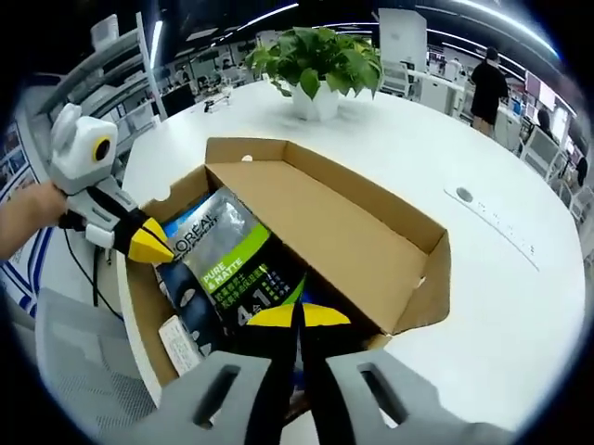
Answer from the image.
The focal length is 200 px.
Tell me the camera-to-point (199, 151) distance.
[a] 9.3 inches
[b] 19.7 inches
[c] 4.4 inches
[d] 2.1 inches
[b]
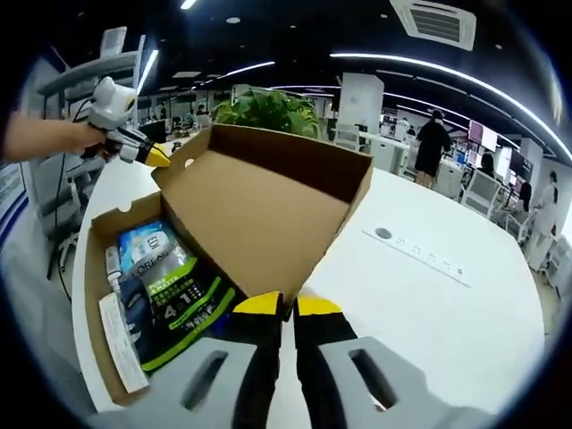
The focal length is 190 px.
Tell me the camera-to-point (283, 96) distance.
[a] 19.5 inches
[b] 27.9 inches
[a]
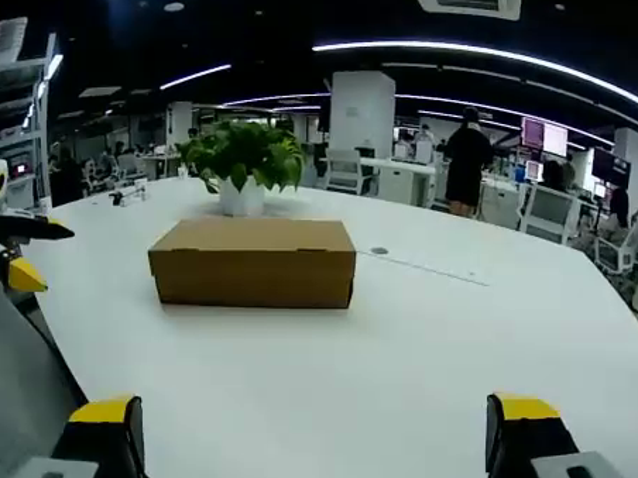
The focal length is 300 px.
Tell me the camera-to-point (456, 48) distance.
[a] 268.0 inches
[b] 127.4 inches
[b]
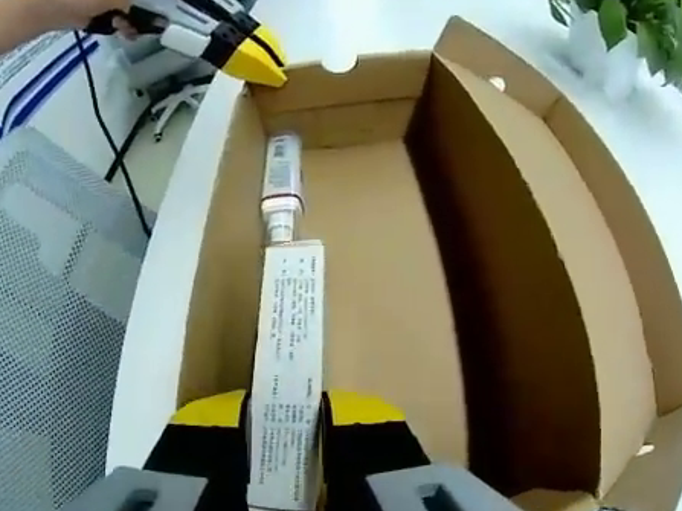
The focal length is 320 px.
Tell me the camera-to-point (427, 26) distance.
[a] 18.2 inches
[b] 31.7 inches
[a]
